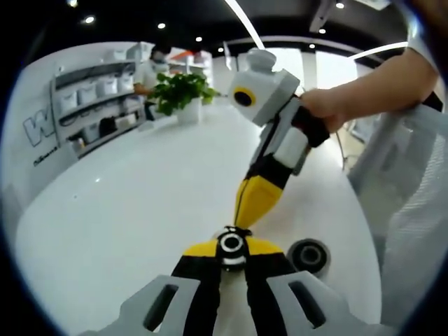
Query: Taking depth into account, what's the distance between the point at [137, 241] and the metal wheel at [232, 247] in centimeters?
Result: I'd say 11.8 cm.
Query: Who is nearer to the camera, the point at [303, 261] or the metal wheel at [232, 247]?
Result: The point at [303, 261] is closer.
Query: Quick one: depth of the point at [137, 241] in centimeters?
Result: 14.3 cm, roughly.
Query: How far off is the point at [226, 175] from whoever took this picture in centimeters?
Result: The depth is 25.8 cm.
